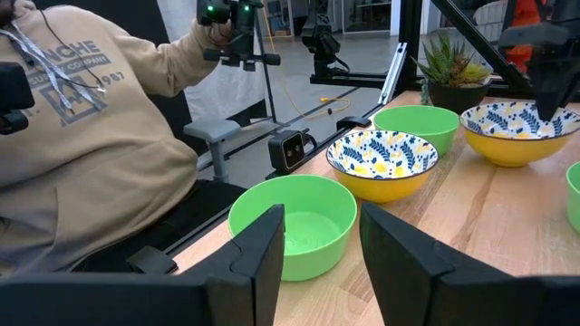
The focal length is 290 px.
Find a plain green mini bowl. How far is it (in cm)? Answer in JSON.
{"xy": [573, 176], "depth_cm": 27.1}
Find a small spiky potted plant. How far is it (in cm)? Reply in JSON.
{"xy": [458, 77], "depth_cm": 48.3}
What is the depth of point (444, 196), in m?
0.33
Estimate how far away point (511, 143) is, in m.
0.33
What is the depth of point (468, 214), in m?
0.30
